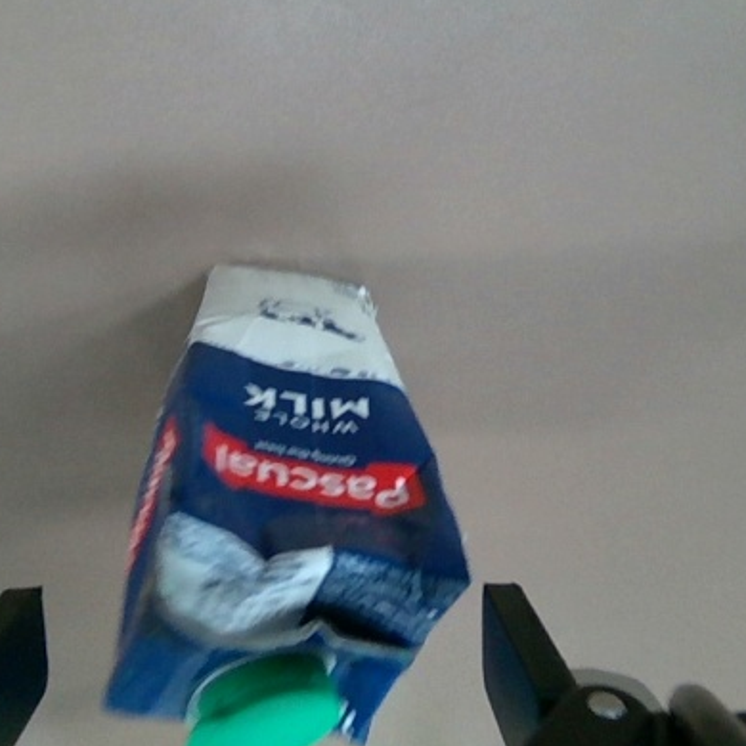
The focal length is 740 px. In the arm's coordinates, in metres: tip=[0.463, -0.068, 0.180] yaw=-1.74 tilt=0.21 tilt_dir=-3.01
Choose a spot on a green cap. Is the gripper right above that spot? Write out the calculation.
Green cap: pixel (272, 706)
Spot straight below the gripper: (264, 597)
Offset right in the picture ≈ 0.001 m
Offset up in the picture ≈ -0.016 m
Picture right, in the arm's axes = (cos(yaw), sin(yaw)) = (cos(-1.74), sin(-1.74)) = (-0.168, -0.986)
Picture up, in the arm's axes = (-sin(yaw), cos(yaw)) = (0.986, -0.168)
Move = offset right × picture right + offset up × picture up = 0.001 × (-0.168, -0.986) + (-0.016) × (0.986, -0.168) = (-0.016, 0.002) m
New position = tip + move = (0.463, -0.068) + (-0.016, 0.002) = (0.447, -0.066) m
Length of the move = √((-0.016)² + 0.002²) = 0.016 m
Lined up (within 0.02 m)? 0.016 < 0.02, so yes
